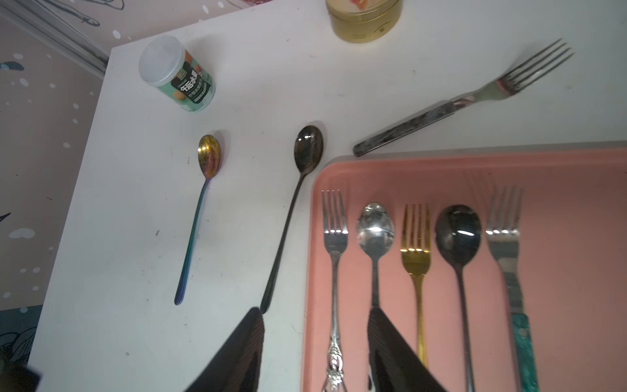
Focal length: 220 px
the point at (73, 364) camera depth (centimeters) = 30
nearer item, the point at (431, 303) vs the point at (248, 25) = point at (431, 303)
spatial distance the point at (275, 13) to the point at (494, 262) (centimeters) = 43
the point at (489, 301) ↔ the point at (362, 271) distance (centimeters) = 11
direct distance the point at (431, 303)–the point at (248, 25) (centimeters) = 45
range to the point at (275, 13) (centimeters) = 35
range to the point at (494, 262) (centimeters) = 20
